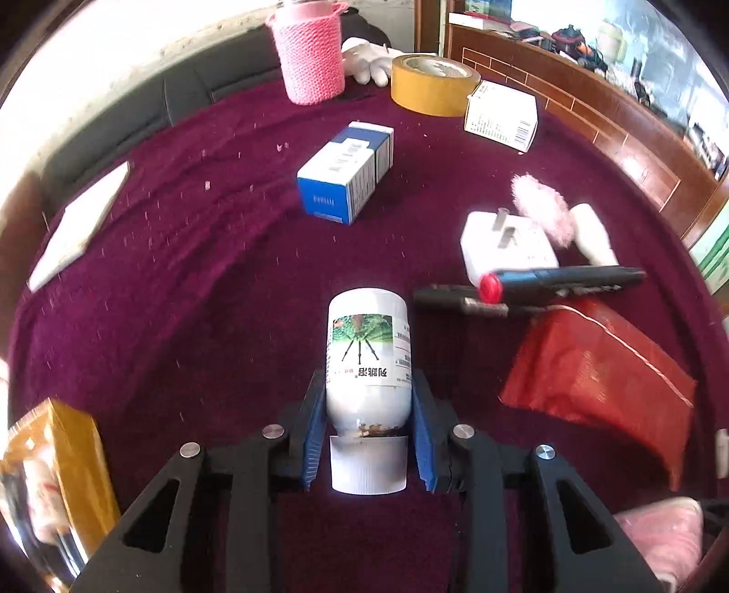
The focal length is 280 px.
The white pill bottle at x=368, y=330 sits 10 cm from the camera.
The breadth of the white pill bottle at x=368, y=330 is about 3 cm.
